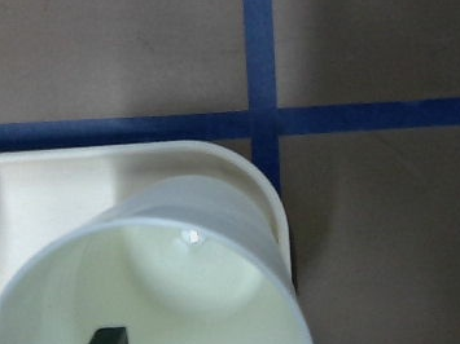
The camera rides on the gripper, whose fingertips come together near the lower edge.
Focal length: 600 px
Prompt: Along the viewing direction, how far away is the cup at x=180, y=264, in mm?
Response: 220 mm

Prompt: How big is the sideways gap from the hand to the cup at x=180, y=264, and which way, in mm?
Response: 46 mm to the left

